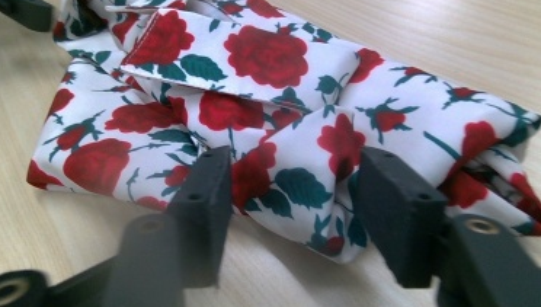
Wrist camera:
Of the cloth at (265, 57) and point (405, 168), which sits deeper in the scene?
the cloth at (265, 57)
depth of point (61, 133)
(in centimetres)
13.0 centimetres
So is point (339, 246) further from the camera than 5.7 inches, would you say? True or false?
false
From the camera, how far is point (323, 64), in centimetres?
13.6 centimetres
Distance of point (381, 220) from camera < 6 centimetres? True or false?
false
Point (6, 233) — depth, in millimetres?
135 millimetres
